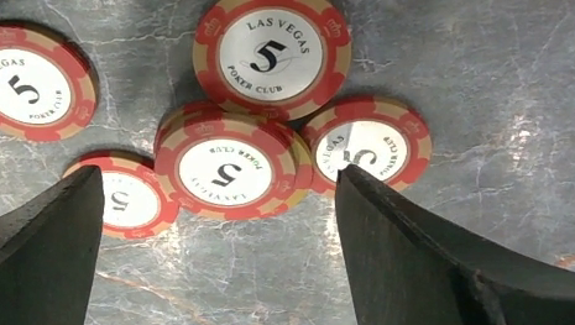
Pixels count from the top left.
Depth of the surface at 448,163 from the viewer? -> ~16.7 cm
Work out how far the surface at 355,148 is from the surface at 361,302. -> ~4.7 cm
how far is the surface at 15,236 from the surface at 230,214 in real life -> ~8.0 cm
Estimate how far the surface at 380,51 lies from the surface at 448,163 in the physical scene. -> ~4.7 cm
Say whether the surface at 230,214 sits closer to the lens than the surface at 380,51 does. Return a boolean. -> false
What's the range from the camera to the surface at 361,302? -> ~12.9 cm
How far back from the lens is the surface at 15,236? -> ~8.9 cm
